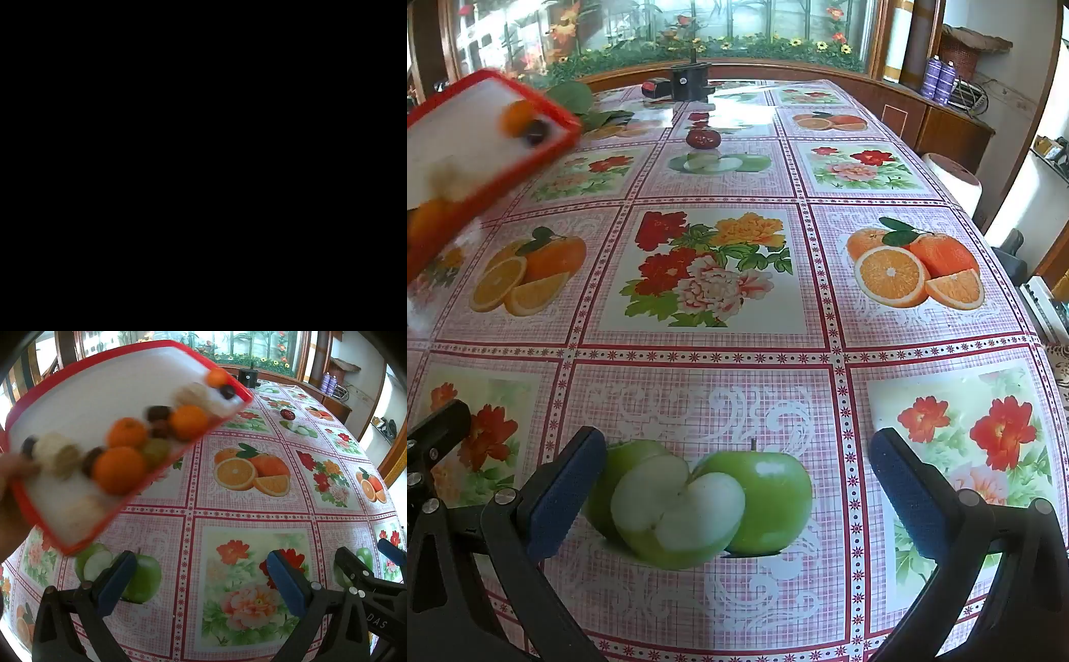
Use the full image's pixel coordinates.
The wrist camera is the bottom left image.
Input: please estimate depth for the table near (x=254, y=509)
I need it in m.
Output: approximately 0.134 m
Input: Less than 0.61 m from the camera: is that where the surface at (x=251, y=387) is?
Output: yes
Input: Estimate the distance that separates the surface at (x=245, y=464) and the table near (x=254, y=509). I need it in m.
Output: approximately 0.058 m
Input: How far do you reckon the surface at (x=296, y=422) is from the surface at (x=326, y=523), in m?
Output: approximately 0.223 m
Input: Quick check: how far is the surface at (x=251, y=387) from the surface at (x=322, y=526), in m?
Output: approximately 0.441 m
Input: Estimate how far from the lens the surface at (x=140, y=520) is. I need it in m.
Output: approximately 0.128 m
